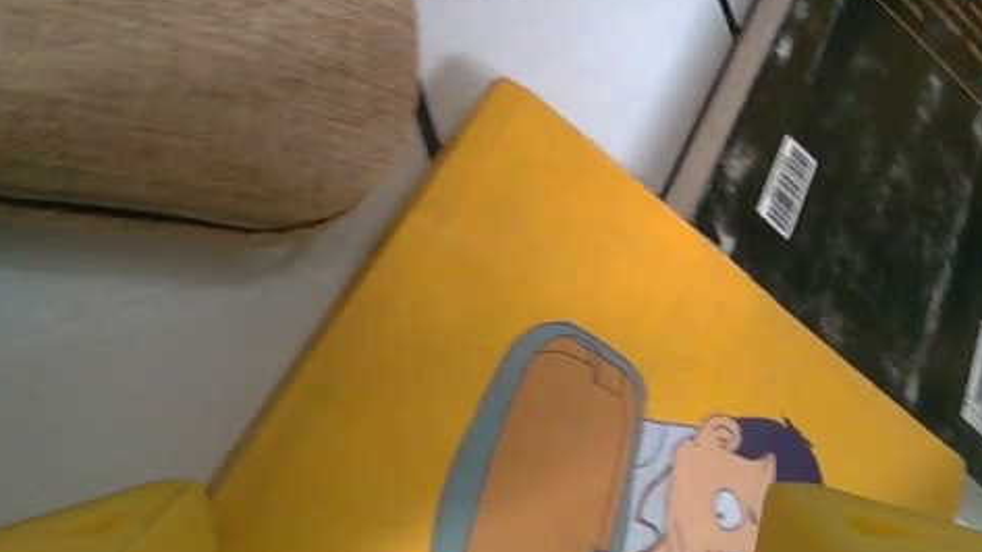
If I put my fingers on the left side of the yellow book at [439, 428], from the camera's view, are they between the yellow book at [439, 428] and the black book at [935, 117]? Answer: no
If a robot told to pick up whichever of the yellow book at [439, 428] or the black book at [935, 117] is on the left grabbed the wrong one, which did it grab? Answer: the black book
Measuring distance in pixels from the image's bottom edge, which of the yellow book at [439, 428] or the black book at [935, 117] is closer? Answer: the yellow book
